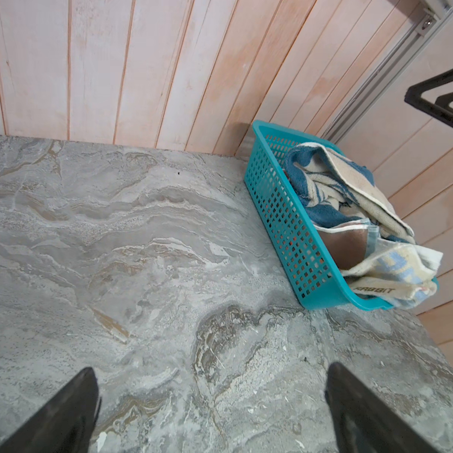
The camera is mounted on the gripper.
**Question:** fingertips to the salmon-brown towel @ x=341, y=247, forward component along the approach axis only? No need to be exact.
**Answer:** ~258 millimetres

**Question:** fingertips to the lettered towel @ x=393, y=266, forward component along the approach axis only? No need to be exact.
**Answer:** ~197 millimetres

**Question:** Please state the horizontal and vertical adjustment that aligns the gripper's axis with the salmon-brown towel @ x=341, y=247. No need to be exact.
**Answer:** 192 millimetres to the right, 96 millimetres down

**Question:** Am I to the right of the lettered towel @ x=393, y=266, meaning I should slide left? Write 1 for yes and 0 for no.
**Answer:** 0

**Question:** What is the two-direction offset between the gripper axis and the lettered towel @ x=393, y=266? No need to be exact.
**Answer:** 227 millimetres to the right, 87 millimetres down

